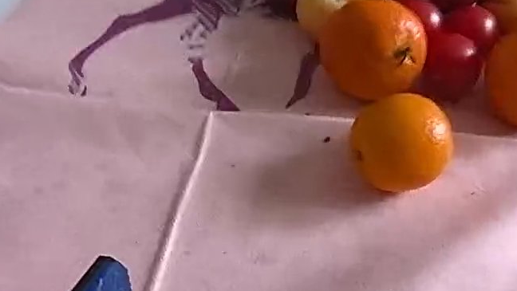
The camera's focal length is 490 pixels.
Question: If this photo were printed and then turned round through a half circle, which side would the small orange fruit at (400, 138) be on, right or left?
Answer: left

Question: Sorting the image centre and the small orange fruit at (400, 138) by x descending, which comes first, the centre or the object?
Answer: the object

